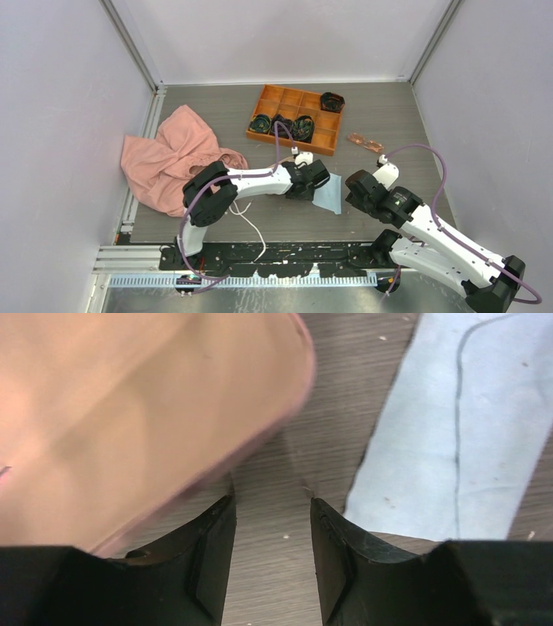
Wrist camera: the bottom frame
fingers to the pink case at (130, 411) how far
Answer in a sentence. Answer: The distance from the fingertips to the pink case at (130, 411) is 3 in.
